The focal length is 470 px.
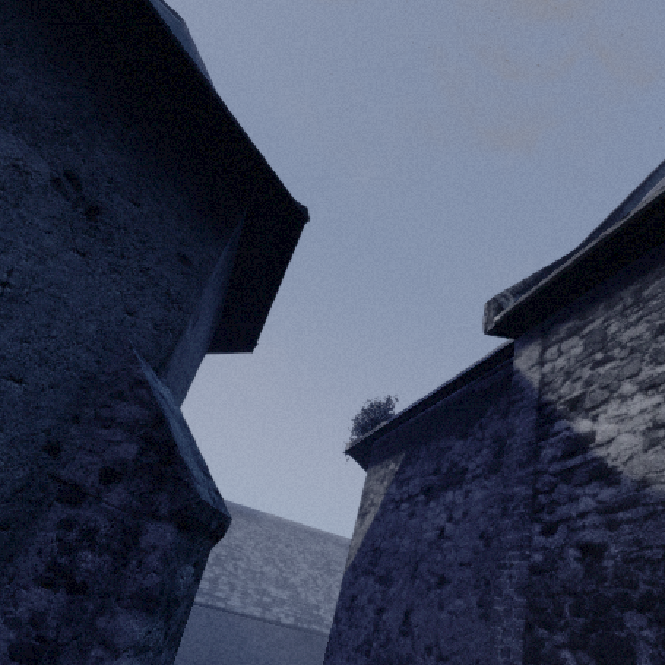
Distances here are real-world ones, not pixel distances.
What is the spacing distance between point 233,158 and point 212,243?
870 mm

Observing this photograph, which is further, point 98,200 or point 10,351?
point 98,200

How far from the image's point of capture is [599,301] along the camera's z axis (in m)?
4.27

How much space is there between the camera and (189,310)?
4.64 metres

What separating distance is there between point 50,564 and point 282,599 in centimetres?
2727

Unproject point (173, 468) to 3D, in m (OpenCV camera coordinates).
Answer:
(-1.13, 0.99, 3.40)

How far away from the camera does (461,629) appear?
5.24 meters

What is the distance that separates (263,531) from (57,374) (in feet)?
102

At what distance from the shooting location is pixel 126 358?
12.9ft

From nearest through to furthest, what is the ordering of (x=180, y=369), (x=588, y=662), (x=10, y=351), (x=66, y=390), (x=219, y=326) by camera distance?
(x=588, y=662)
(x=10, y=351)
(x=66, y=390)
(x=180, y=369)
(x=219, y=326)

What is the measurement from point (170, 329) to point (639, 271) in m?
4.22

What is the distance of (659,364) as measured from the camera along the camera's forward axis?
3319mm

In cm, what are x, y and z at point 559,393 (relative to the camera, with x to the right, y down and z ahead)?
(217, 59, 428)

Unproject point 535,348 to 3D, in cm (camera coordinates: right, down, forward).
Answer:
(223, 19, 496)

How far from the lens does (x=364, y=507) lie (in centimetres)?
969

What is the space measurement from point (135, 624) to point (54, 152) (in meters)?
3.40

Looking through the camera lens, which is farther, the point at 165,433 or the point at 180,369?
the point at 180,369

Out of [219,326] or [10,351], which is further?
[219,326]

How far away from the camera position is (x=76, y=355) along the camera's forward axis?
3.73m

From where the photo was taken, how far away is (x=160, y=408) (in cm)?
366

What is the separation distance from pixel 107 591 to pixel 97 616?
14 cm

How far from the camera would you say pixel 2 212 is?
346 cm

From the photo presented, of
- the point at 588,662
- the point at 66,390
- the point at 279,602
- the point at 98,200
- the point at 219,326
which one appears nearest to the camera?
the point at 588,662
